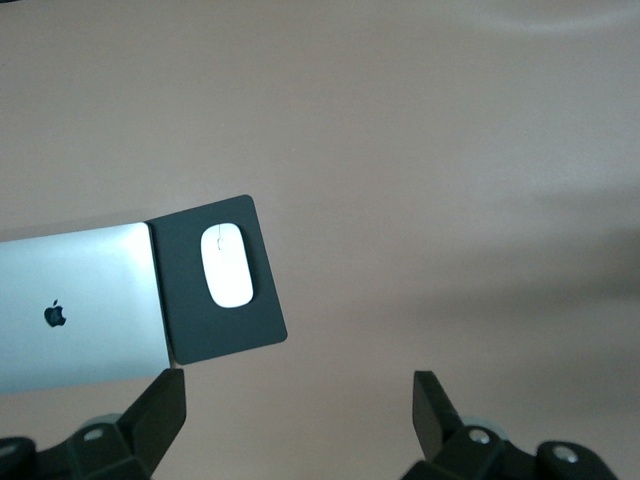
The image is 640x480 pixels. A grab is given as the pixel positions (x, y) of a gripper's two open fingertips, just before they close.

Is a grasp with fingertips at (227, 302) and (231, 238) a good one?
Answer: No

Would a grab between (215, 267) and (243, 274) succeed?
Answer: No

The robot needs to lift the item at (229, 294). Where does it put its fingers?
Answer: [[200, 270], [256, 259]]

